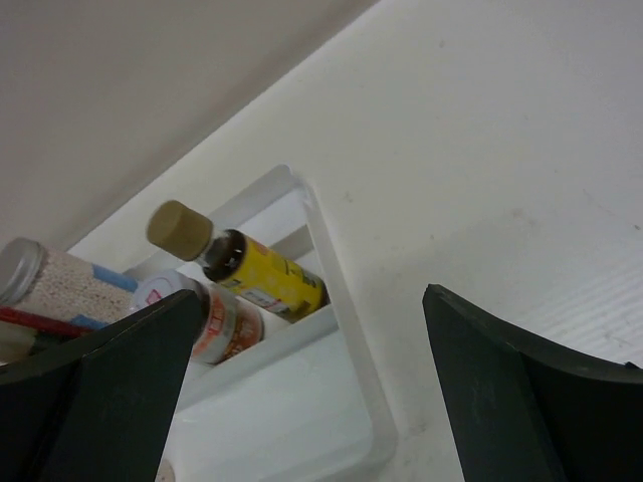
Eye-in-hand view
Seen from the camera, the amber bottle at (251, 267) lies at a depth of 25 centimetres.
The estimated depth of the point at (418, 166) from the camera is 34 centimetres.
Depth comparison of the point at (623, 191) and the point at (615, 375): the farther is the point at (623, 191).
